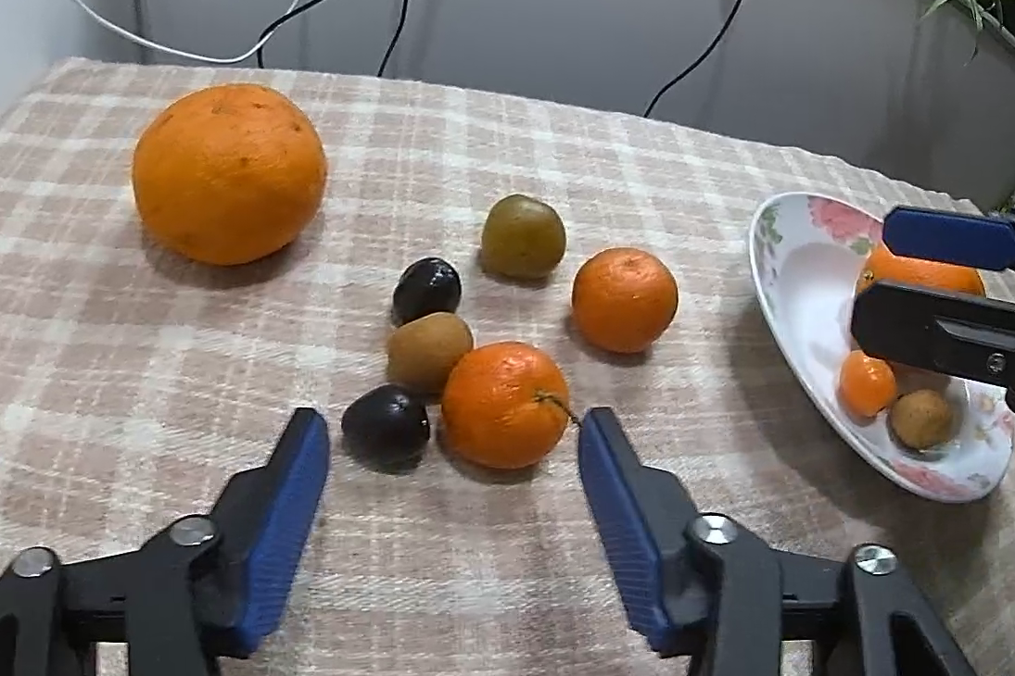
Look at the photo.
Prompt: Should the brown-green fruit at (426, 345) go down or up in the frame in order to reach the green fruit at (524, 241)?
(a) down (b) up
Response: b

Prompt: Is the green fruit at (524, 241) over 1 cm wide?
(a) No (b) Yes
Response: b

